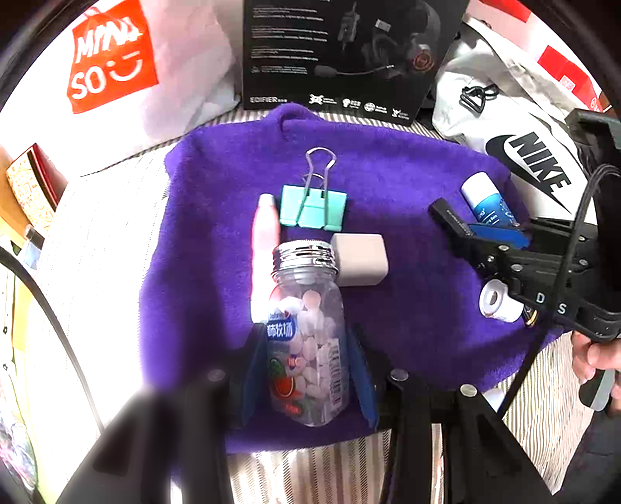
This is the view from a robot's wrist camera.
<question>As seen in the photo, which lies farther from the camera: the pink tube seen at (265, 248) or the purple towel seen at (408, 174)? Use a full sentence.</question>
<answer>Measured from the camera, the farther of the pink tube seen at (265, 248) and the purple towel seen at (408, 174) is the purple towel.</answer>
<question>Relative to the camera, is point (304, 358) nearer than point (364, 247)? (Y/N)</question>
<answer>Y</answer>
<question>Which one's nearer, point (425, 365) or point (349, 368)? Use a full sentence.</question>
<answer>Of point (425, 365) and point (349, 368), the camera is closer to point (349, 368).</answer>
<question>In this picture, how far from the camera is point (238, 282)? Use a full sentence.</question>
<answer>From the lens, point (238, 282) is about 14.2 cm away.</answer>
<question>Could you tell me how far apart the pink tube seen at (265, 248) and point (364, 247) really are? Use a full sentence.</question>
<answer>Taking depth into account, the pink tube seen at (265, 248) and point (364, 247) are 5.8 cm apart.</answer>
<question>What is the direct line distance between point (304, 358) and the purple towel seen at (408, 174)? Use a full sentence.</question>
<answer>The 3D distance between point (304, 358) and the purple towel seen at (408, 174) comes to 19.0 cm.</answer>
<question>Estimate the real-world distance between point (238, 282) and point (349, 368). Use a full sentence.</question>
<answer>Point (238, 282) and point (349, 368) sit about 8.3 cm from each other.</answer>
